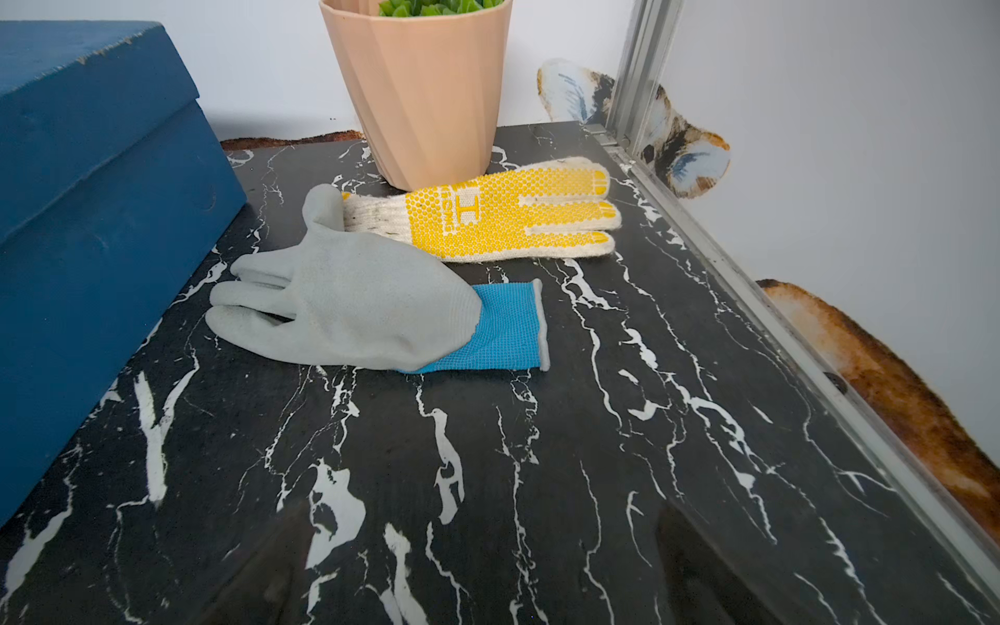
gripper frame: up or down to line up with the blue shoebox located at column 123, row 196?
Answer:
up
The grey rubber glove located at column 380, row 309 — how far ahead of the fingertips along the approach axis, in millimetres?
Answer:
119
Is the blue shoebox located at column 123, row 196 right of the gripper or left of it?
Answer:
left
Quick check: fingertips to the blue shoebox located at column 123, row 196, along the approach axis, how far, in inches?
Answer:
5.7
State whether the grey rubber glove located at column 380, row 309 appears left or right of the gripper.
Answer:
left
